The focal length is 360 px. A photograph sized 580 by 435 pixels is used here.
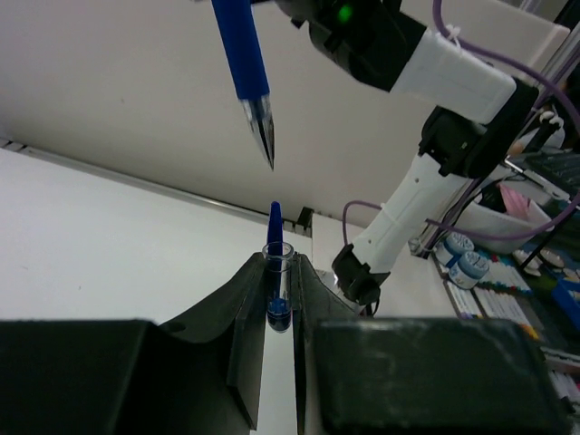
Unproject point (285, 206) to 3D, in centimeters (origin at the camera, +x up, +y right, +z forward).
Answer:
(3.0, -2.2, 92.3)

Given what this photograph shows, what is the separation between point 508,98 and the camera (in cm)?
38.9

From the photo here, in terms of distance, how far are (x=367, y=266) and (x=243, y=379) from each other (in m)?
0.494

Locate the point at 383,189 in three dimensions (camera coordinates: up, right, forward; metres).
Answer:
(0.070, 0.225, 0.885)

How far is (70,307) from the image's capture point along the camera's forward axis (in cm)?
52.9

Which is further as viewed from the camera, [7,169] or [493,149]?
[7,169]

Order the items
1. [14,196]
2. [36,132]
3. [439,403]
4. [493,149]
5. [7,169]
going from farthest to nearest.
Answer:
[36,132] > [7,169] > [14,196] > [493,149] > [439,403]

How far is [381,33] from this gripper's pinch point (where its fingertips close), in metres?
0.212

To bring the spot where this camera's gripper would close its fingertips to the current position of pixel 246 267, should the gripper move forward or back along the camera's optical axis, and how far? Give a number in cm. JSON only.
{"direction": "back", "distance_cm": 2.5}

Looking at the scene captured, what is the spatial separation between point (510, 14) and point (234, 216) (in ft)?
2.157

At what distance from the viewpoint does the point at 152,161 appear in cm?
85.3

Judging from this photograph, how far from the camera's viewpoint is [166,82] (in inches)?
28.97

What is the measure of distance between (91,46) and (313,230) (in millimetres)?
604

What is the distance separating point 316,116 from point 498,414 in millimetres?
780

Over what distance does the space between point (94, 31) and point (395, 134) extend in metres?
0.647

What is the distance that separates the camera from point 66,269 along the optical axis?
57.5cm

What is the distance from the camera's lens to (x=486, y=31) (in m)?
0.632

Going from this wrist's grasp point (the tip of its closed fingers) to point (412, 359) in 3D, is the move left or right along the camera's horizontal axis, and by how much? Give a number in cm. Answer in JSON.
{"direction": "right", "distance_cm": 1.7}

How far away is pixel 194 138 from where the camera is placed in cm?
81.4

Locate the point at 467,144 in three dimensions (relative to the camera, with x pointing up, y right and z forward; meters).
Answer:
(0.089, 0.212, 0.431)

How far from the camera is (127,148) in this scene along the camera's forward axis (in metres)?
0.832

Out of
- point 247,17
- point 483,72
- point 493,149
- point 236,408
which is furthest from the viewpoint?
point 493,149

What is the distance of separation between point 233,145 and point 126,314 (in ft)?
1.428

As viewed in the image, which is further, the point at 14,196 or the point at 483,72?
the point at 14,196

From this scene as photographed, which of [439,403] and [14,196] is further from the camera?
[14,196]

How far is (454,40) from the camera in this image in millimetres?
353

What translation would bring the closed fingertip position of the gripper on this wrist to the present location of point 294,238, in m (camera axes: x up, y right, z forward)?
(-0.030, 0.008, 0.678)
